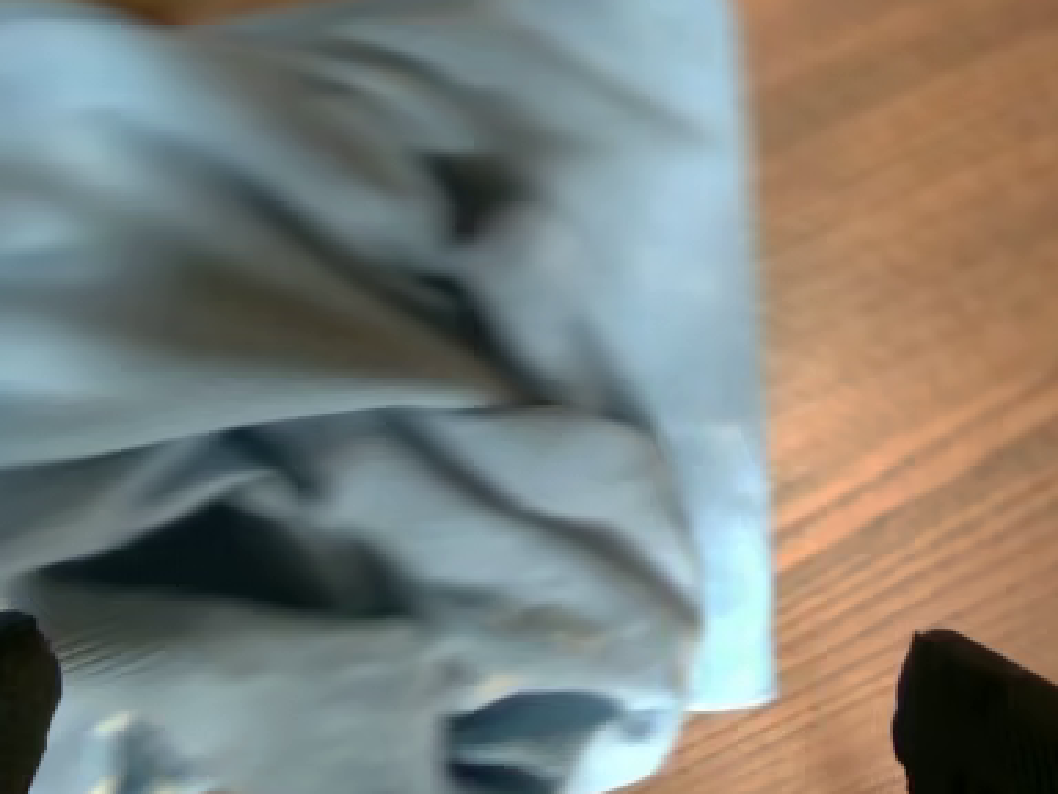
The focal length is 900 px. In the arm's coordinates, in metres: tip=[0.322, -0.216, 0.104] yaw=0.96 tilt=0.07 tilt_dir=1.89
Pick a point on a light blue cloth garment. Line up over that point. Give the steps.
Light blue cloth garment: at (202, 340)
Where the gripper would land: (458, 422)
Offset right in the picture ≈ -0.038 m
Offset up in the picture ≈ 0.018 m
Picture right, in the arm's axes = (cos(yaw), sin(yaw)) = (cos(0.96), sin(0.96)) = (0.574, 0.819)
Picture up, in the arm's axes = (-sin(yaw), cos(yaw)) = (-0.819, 0.574)
Move = offset right × picture right + offset up × picture up = -0.038 × (0.574, 0.819) + 0.018 × (-0.819, 0.574) = (-0.037, -0.021) m
Goal = tip + move = (0.322, -0.216) + (-0.037, -0.021) = (0.285, -0.237) m
Distance to move = √((-0.037)² + (-0.021)²) = 0.043 m
Lined up already (within 0.02 m)? 0.043 ≥ 0.02, so no
